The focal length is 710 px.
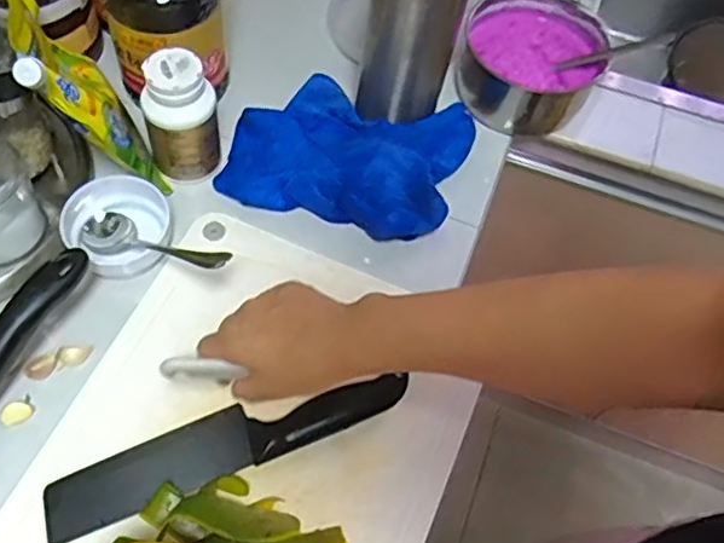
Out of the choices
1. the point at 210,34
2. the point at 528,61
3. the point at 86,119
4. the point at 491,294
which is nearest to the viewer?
the point at 491,294

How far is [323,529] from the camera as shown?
503 mm

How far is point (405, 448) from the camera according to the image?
540mm

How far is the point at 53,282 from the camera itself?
0.507m

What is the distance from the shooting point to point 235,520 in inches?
19.14

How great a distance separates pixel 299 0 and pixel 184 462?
0.535 m

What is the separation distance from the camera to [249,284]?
0.593m

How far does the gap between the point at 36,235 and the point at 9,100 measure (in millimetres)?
109

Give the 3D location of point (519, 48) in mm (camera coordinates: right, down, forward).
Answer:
(155, -221, 718)

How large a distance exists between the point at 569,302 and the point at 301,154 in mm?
353

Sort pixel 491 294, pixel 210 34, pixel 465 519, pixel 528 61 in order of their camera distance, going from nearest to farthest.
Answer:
pixel 491 294, pixel 210 34, pixel 528 61, pixel 465 519

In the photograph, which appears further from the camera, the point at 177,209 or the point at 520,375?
the point at 177,209

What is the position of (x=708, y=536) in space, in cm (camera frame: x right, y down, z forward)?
(21.7, 16.7, 45.9)

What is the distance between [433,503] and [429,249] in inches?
9.06

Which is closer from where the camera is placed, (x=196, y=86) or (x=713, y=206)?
(x=196, y=86)

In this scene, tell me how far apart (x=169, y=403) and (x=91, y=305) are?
0.125 meters

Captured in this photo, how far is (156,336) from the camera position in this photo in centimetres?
57.0

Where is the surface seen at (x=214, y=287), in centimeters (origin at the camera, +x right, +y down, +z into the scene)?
(-12.5, 1.3, 59.0)

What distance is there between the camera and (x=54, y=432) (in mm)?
526

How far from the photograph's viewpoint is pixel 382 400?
1.750ft

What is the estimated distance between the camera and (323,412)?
533 mm

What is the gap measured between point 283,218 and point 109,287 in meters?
0.166
